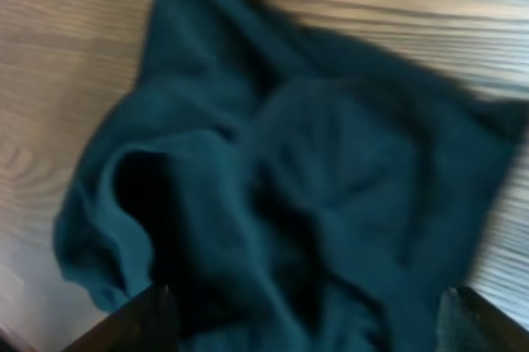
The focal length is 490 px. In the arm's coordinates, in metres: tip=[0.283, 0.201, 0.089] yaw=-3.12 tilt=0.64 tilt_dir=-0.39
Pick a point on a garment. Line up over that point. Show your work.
Garment: pixel (283, 247)
Spot straight below the gripper: (453, 196)
Offset right in the picture ≈ -0.058 m
Offset up in the picture ≈ -0.027 m
Picture right, in the arm's axes = (cos(yaw), sin(yaw)) = (cos(-3.12), sin(-3.12)) = (-1.000, -0.022)
Picture up, in the arm's axes = (-sin(yaw), cos(yaw)) = (0.022, -1.000)
Move = offset right * picture right + offset up * picture up = -0.058 * (-1.000, -0.022) + (-0.027) * (0.022, -1.000) = (0.057, 0.028) m
Target = tip + move = (0.283, 0.201) + (0.057, 0.028) = (0.340, 0.229) m
Length of the move = sqrt(0.057^2 + 0.028^2) = 0.064 m
Lined up before the move (within 0.02 m)? 0.064 >= 0.02, so no
